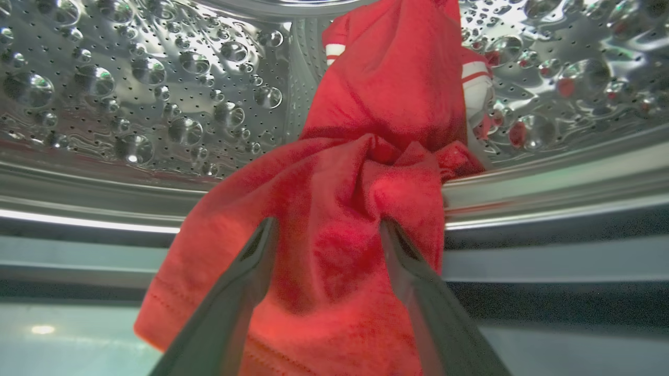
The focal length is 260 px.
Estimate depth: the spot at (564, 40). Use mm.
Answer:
About 184 millimetres.
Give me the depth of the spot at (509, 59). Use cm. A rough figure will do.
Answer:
Around 21 centimetres.
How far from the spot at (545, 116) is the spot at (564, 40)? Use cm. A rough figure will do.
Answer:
It comes to 6 centimetres.
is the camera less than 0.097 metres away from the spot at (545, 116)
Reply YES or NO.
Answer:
NO.
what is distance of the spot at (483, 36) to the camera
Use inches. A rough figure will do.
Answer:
Maybe 9 inches.
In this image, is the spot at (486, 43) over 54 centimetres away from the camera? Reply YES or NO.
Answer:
NO.
